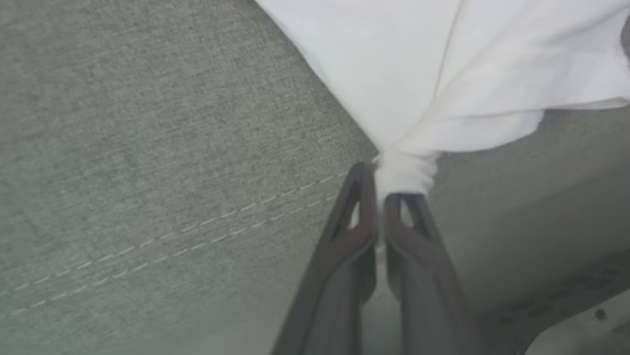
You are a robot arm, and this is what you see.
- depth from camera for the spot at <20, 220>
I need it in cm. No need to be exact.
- The depth is 15 cm.
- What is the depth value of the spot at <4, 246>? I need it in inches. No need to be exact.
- Roughly 6 in from the viewpoint.
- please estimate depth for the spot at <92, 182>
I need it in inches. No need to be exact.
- It's roughly 6 in from the lens.
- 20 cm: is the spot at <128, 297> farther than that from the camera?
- Nope
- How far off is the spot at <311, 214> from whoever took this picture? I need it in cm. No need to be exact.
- The camera is 16 cm from the spot at <311, 214>.
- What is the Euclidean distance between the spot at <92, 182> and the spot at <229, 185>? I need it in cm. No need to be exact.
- That's roughly 4 cm.
